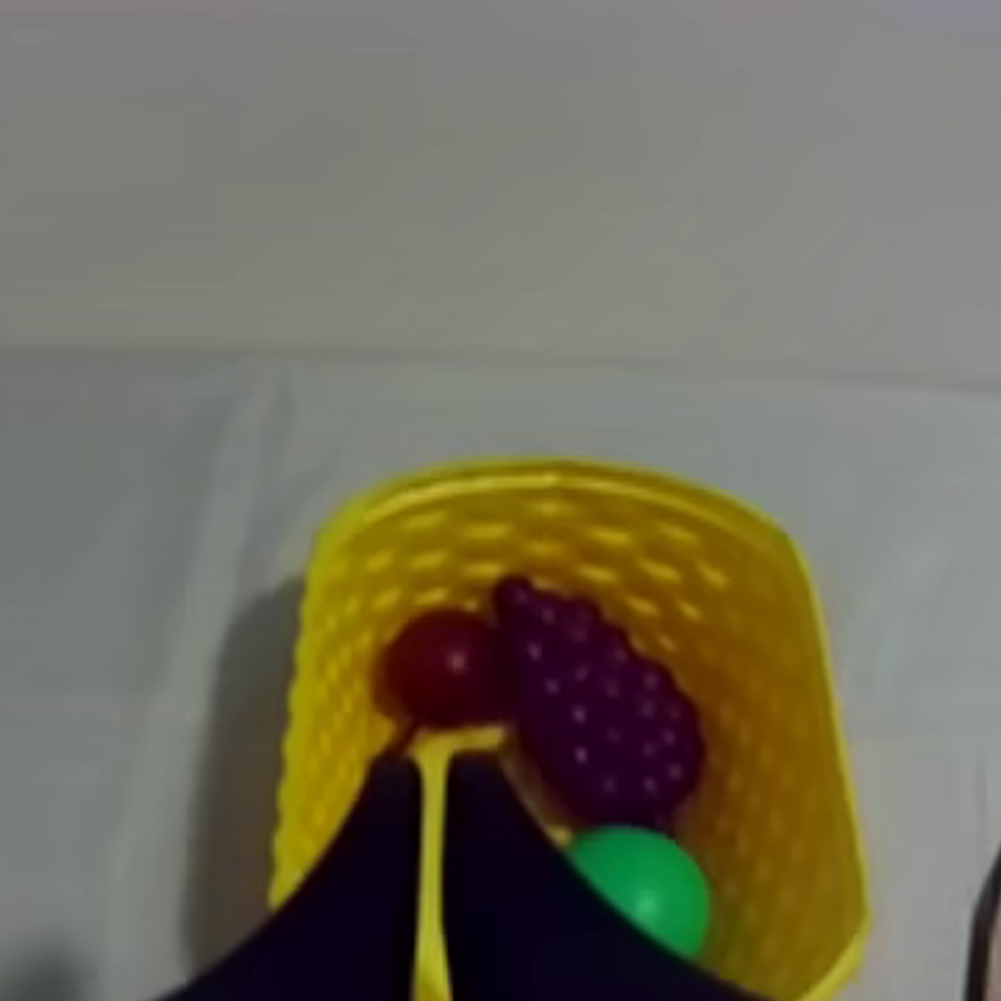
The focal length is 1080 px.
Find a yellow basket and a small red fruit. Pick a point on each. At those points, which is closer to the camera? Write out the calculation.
Yellow basket: at (768, 599), depth ≈ 41.0 cm
Small red fruit: at (440, 665), depth ≈ 46.0 cm
Compare the depths: 41.0 < 46.0
Answer: yellow basket
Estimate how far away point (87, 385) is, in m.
0.642
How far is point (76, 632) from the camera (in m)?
0.528
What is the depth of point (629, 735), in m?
0.429
